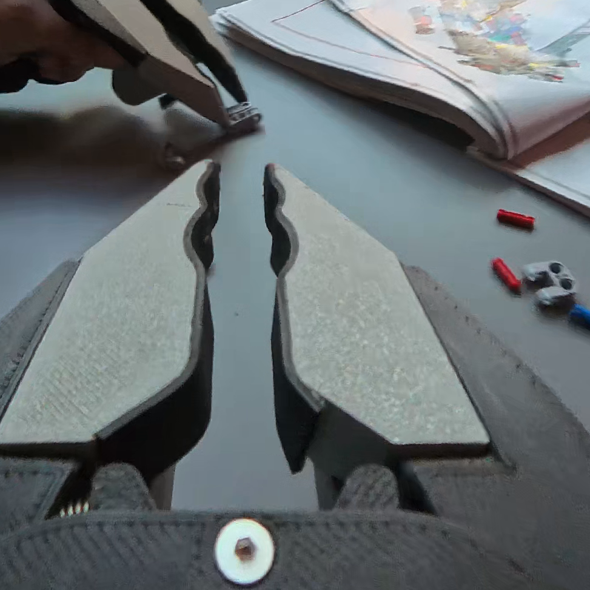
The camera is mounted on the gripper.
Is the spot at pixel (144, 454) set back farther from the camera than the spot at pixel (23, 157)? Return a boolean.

false

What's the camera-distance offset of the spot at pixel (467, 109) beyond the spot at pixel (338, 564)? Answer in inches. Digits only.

7.6

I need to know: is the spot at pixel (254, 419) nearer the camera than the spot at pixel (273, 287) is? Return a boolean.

true

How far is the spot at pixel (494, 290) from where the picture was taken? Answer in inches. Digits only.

8.7

